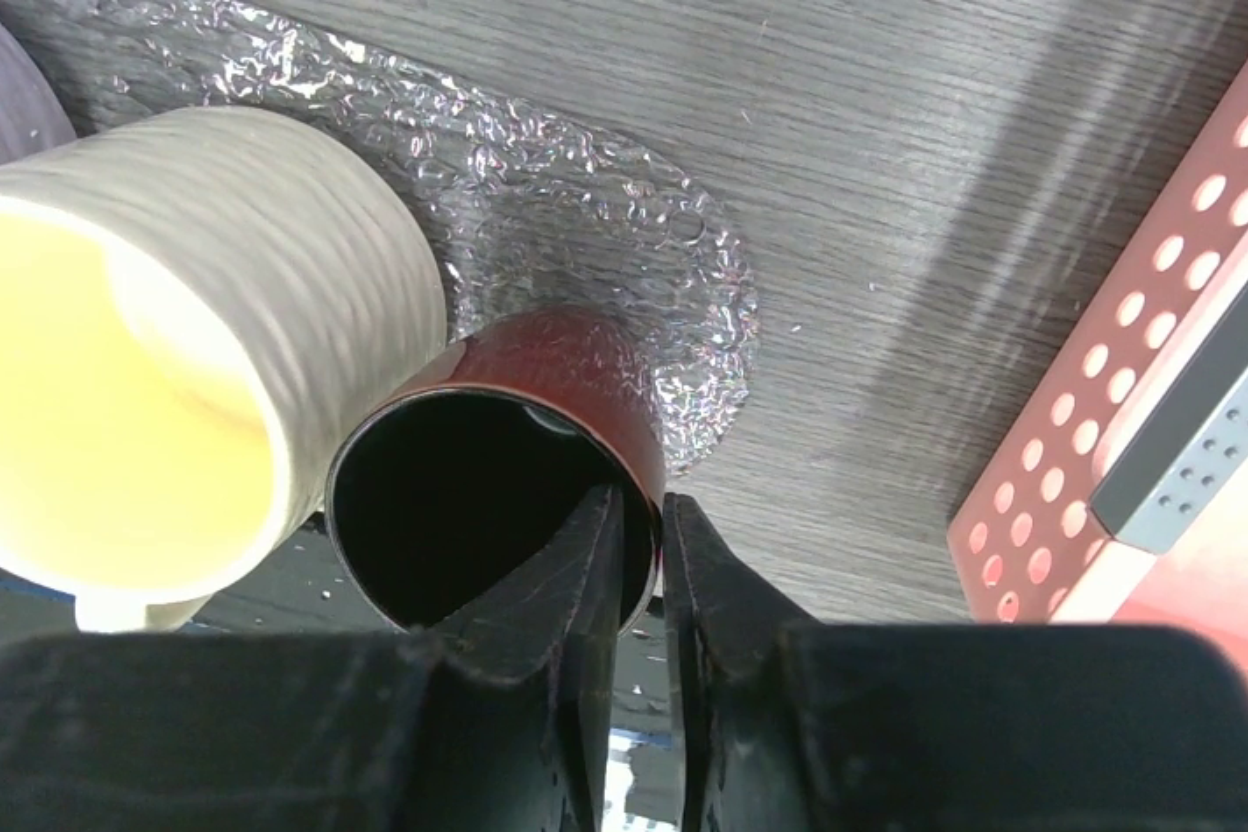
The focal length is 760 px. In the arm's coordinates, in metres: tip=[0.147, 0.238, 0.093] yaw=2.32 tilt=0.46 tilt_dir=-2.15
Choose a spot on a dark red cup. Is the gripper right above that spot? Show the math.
Dark red cup: pixel (428, 477)
Where the gripper would land: (651, 452)
Error right in the picture ~ -0.053 m
Error up in the picture ~ -0.009 m
Picture right, in the arm's axes = (cos(yaw), sin(yaw)) = (cos(2.32), sin(2.32)) = (-0.681, 0.732)
Picture up, in the arm's axes = (-sin(yaw), cos(yaw)) = (-0.732, -0.681)
Move = error right * picture right + error up * picture up = -0.053 * (-0.681, 0.732) + (-0.009) * (-0.732, -0.681) = (0.043, -0.033) m
New position = tip + move = (0.147, 0.238) + (0.043, -0.033) = (0.190, 0.205) m
Length of the move = sqrt(0.043**2 + (-0.033)**2) = 0.054 m
Lined up (within 0.02 m)? 0.054 >= 0.02, so no
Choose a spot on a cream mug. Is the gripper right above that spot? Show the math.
Cream mug: pixel (109, 394)
Where the gripper would land: (651, 452)
Error right in the picture ~ -0.142 m
Error up in the picture ~ 0.003 m
Picture right, in the arm's axes = (cos(yaw), sin(yaw)) = (cos(2.32), sin(2.32)) = (-0.681, 0.732)
Picture up, in the arm's axes = (-sin(yaw), cos(yaw)) = (-0.732, -0.681)
Move = error right * picture right + error up * picture up = -0.142 * (-0.681, 0.732) + 0.003 * (-0.732, -0.681) = (0.095, -0.106) m
New position = tip + move = (0.147, 0.238) + (0.095, -0.106) = (0.242, 0.132) m
Length of the move = sqrt(0.095**2 + (-0.106)**2) = 0.142 m
Lined up (within 0.02 m)? 0.142 >= 0.02, so no
